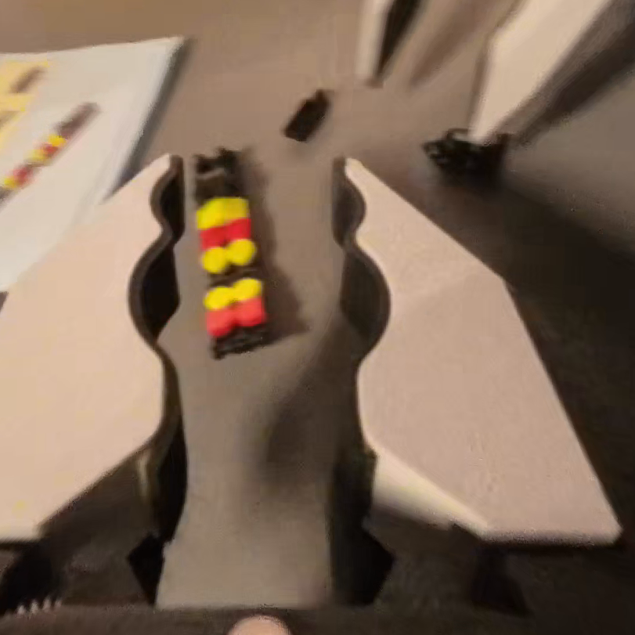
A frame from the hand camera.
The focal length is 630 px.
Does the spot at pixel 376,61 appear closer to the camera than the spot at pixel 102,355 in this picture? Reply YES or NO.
NO.
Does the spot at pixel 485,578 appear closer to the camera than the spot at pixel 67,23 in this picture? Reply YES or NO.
YES.
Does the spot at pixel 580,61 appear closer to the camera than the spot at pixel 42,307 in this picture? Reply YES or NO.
NO.
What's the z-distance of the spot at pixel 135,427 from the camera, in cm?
Roughly 7.5 centimetres.
